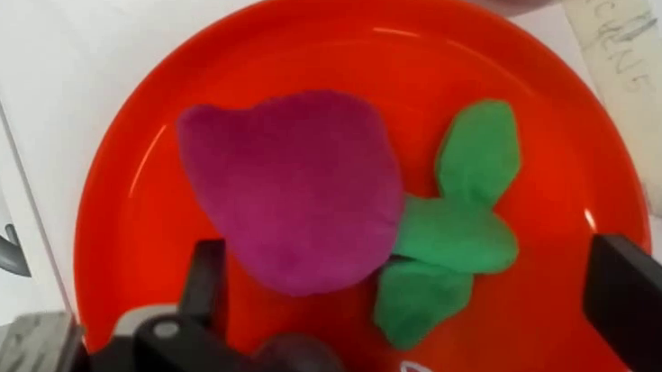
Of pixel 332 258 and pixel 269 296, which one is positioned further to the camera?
pixel 269 296

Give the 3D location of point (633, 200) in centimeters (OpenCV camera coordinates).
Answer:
(9.2, 0.4, 20.8)

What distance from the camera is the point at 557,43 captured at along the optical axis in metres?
0.222

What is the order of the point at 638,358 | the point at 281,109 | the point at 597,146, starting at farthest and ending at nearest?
the point at 597,146 > the point at 281,109 > the point at 638,358

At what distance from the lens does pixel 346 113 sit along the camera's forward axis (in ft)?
0.639

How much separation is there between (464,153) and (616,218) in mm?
52

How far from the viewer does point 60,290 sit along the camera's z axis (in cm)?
23.0

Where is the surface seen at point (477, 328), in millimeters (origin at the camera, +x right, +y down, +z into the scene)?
(50, 49, 232)

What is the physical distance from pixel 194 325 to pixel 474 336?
0.141 m

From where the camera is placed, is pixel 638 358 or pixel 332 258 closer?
pixel 638 358

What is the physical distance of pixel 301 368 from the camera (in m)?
0.200

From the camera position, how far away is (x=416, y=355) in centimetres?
23.2

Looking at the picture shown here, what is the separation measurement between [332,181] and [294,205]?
1.3 centimetres

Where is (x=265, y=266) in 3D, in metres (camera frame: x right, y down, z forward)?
(-0.019, 0.024, 0.193)

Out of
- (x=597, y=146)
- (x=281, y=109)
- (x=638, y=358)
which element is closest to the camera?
(x=638, y=358)

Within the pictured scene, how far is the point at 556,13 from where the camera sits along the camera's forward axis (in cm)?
22.0

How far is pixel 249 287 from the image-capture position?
0.230 metres

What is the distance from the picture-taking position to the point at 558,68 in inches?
8.04

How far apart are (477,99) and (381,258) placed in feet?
0.206

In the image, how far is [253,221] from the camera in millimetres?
186

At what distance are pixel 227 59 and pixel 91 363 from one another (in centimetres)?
12.8

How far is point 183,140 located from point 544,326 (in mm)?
137
